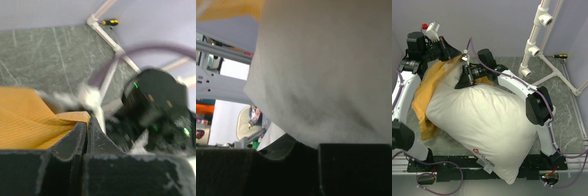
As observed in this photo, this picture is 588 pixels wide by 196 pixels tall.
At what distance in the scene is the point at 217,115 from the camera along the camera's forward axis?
8.634 feet

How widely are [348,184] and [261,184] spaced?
2.0 cm

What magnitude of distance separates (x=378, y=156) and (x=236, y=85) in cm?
42.6

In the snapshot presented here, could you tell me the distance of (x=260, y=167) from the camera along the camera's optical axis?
0.040 metres

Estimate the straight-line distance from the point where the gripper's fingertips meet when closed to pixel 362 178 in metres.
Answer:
0.119

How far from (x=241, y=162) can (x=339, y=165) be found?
18mm

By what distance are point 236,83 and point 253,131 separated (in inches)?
44.87

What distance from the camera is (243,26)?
648mm

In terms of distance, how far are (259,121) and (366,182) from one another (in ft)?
4.807

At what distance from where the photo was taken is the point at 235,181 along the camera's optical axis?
0.108ft

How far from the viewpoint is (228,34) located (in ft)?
2.242

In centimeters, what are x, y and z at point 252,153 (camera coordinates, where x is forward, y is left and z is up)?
(3.6, 0.8, -1.1)

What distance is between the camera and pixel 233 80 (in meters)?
0.429

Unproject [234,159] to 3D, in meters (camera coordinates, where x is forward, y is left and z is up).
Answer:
(0.036, 0.011, -0.012)

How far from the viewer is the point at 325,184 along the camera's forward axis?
1.20 inches

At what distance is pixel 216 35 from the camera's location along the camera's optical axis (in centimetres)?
68.4

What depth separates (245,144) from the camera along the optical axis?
1.201m

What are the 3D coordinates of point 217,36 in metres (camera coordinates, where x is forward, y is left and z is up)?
(0.687, 0.277, 0.224)

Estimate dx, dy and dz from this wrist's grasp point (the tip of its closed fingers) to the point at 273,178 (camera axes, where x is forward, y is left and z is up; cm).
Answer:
(-10.0, 2.1, -0.4)
